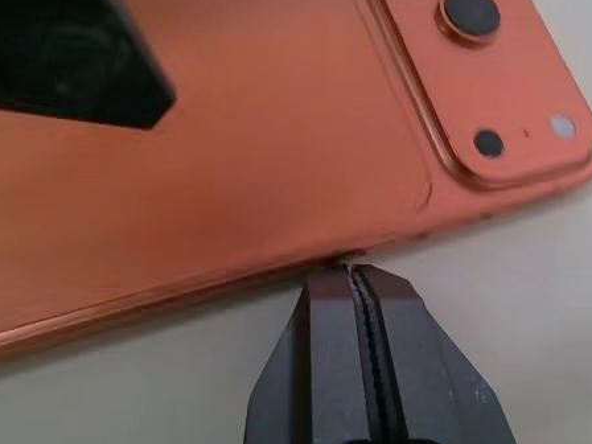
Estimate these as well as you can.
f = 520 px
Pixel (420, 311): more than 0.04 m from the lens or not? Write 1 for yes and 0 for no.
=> 1
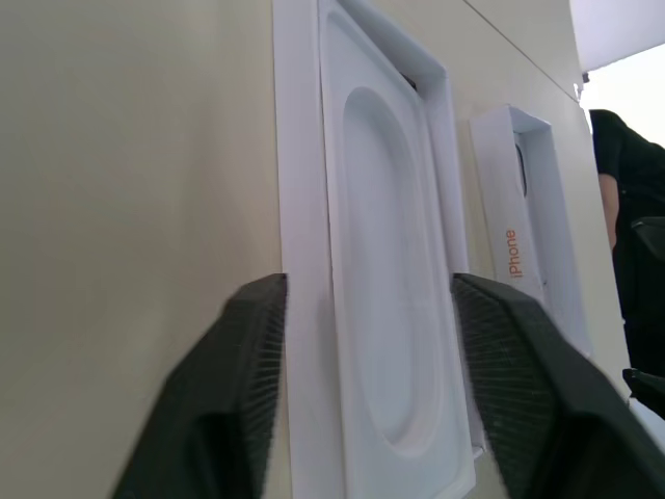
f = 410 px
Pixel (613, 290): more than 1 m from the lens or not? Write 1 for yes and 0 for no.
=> 0
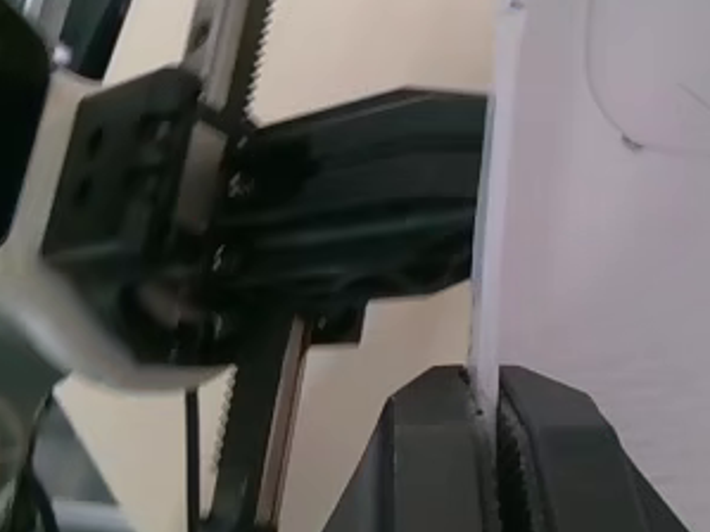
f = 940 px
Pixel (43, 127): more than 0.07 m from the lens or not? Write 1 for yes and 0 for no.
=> 1
